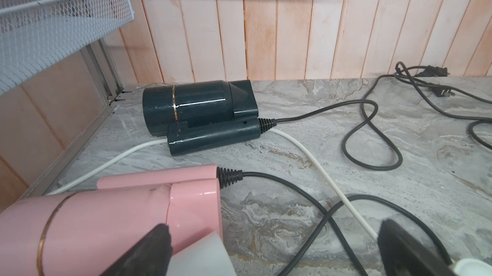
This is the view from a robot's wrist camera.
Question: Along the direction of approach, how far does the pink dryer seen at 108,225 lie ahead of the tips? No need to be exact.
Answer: About 4 cm

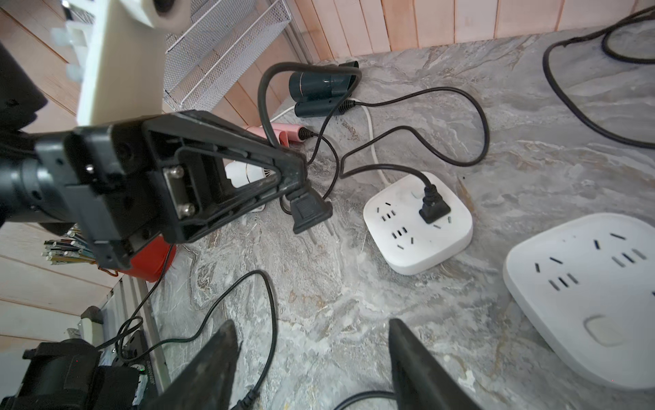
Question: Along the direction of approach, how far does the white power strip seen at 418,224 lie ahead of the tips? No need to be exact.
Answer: About 15 cm

